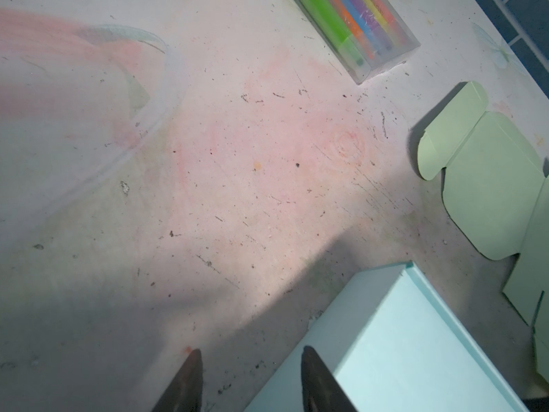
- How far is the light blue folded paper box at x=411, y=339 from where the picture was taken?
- 11.6 cm
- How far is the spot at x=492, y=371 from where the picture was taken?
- 12.6 cm
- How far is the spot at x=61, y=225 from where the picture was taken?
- 10.8 cm
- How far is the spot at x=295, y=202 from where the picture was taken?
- 16.9 cm
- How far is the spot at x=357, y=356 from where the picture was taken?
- 10.1 cm
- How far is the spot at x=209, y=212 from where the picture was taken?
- 14.1 cm
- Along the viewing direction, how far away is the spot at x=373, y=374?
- 10.2 cm
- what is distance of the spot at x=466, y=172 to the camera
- 26.2 cm
